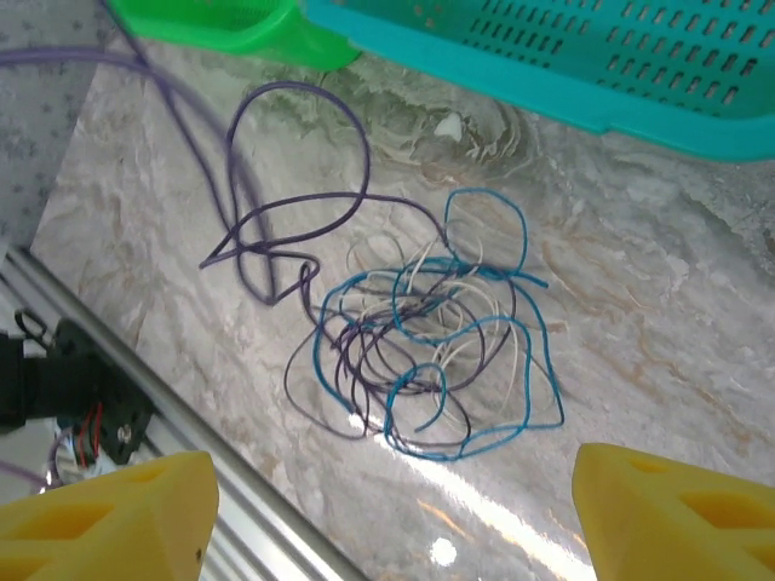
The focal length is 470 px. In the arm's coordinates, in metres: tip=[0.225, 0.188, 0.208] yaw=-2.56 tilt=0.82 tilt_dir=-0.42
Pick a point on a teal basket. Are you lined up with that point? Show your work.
Teal basket: at (673, 73)
Where the gripper would land if lowered straight down: (572, 420)
Offset right in the image: about 0.072 m
Offset up in the image: about 0.180 m
Image right, in the arm's axes = (cos(yaw), sin(yaw)) = (cos(-2.56), sin(-2.56)) = (-0.836, -0.549)
Image up, in the arm's axes = (-sin(yaw), cos(yaw)) = (0.549, -0.836)
Move = offset right * image right + offset up * image up = 0.072 * (-0.836, -0.549) + 0.180 * (0.549, -0.836) = (0.039, -0.190) m
Goal = tip + move = (0.225, 0.188) + (0.039, -0.190) = (0.264, -0.002) m
Length of the move = sqrt(0.039^2 + (-0.190)^2) = 0.194 m
Lined up (within 0.02 m)? 0.194 >= 0.02, so no
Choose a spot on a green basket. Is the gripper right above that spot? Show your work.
Green basket: at (270, 29)
Where the gripper would land if lowered straight down: (572, 420)
Offset right in the image: about -0.131 m
Offset up in the image: about 0.231 m
Image right, in the arm's axes = (cos(yaw), sin(yaw)) = (cos(-2.56), sin(-2.56)) = (-0.836, -0.549)
Image up, in the arm's axes = (-sin(yaw), cos(yaw)) = (0.549, -0.836)
Move = offset right * image right + offset up * image up = -0.131 * (-0.836, -0.549) + 0.231 * (0.549, -0.836) = (0.236, -0.121) m
Goal = tip + move = (0.225, 0.188) + (0.236, -0.121) = (0.461, 0.067) m
Length of the move = sqrt(0.236^2 + (-0.121)^2) = 0.265 m
Lined up (within 0.02 m)? 0.265 >= 0.02, so no
